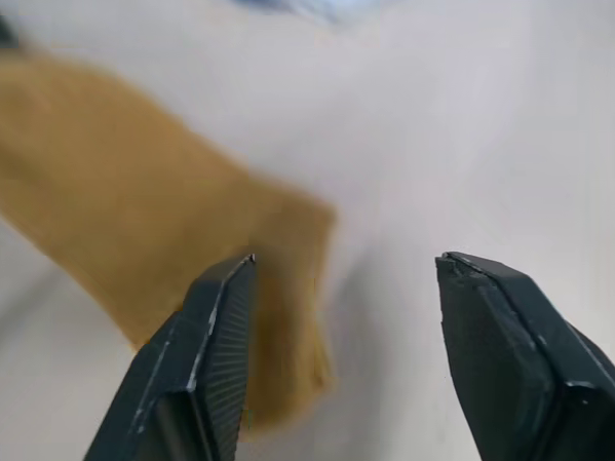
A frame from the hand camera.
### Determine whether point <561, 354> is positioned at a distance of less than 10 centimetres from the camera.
yes

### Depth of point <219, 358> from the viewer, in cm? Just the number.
6.6

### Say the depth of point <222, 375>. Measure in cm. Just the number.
6.7

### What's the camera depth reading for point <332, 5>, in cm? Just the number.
26.4

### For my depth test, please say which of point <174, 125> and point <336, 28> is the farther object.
point <336, 28>

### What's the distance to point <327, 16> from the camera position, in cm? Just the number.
25.7

